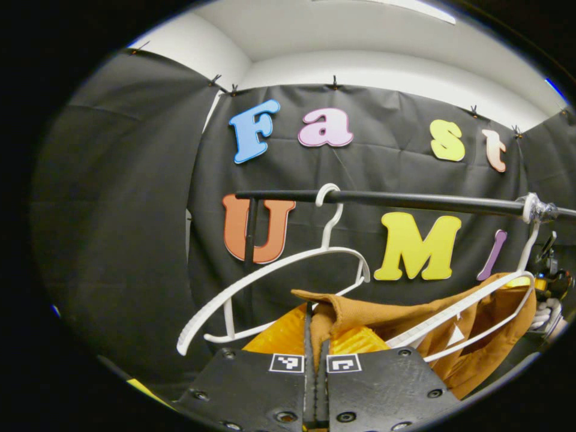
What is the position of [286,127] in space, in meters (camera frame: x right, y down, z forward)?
(-0.020, -0.393, 0.693)

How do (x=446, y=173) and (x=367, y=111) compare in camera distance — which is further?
(x=367, y=111)

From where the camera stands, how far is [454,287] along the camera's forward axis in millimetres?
482

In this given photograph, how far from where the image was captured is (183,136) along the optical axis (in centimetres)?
67.2

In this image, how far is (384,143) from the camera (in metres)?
0.598

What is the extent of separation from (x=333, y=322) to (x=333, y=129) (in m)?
0.716

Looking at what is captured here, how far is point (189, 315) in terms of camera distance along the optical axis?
684 mm

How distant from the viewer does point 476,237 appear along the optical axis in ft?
1.524

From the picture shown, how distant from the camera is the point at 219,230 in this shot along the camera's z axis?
720mm

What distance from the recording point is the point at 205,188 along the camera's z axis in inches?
29.53

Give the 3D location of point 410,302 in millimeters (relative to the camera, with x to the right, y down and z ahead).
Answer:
(427, 361, 530)

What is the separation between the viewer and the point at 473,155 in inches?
18.61

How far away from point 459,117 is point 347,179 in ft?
2.169

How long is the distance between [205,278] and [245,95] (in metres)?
0.978

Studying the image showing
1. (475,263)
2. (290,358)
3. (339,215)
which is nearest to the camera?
(290,358)

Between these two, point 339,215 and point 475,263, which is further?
point 475,263

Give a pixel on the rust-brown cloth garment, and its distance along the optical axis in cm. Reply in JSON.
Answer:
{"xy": [408, 321], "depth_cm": 11.6}

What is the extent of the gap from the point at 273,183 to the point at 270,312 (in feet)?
1.789

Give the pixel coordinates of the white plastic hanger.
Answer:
(450, 311)
